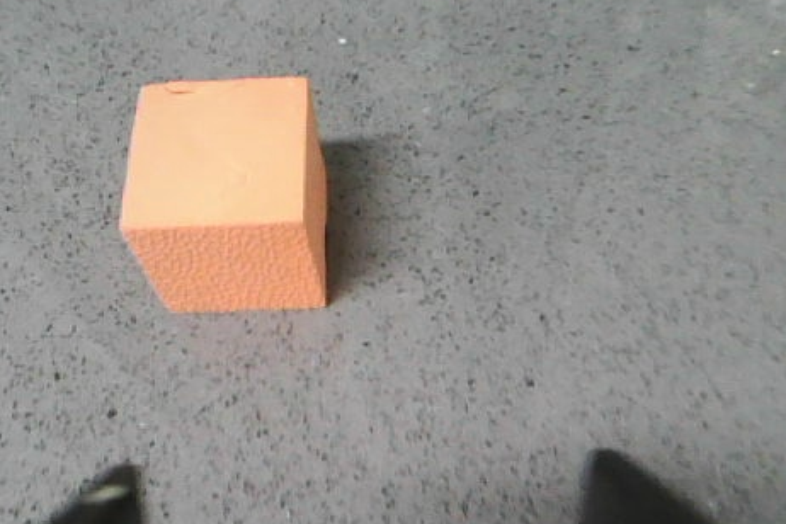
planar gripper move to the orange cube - Left: 5cm and up: 1cm
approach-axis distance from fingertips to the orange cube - 17cm
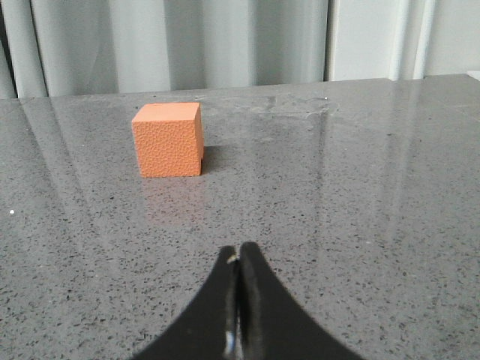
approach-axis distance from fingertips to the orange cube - 24cm
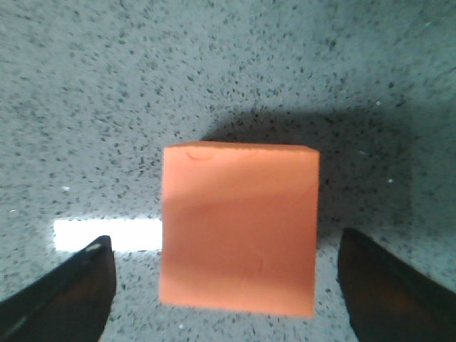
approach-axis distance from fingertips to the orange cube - 2cm
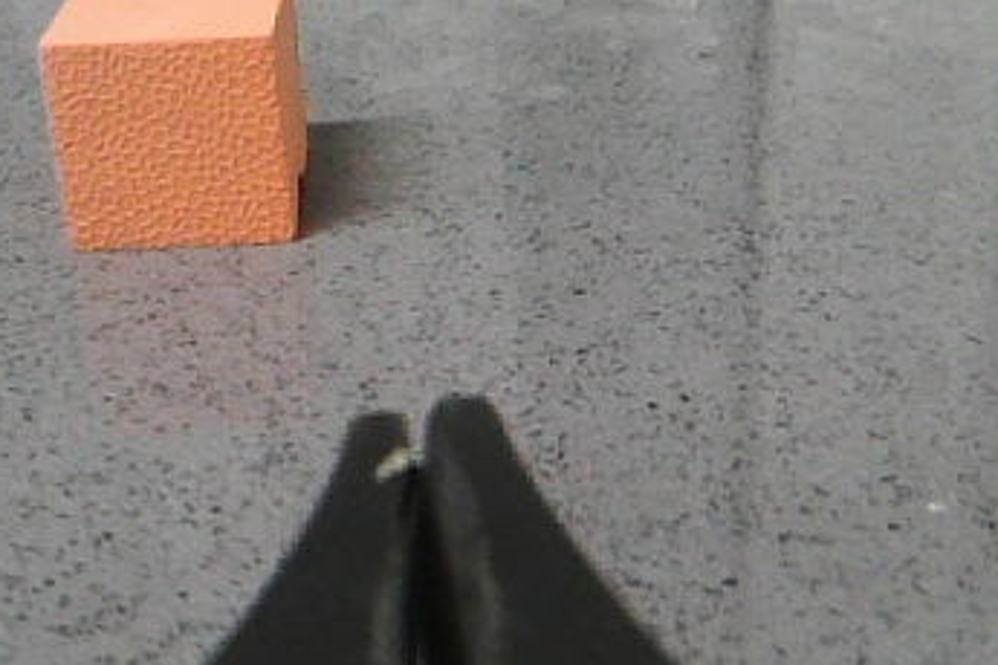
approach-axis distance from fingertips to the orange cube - 24cm
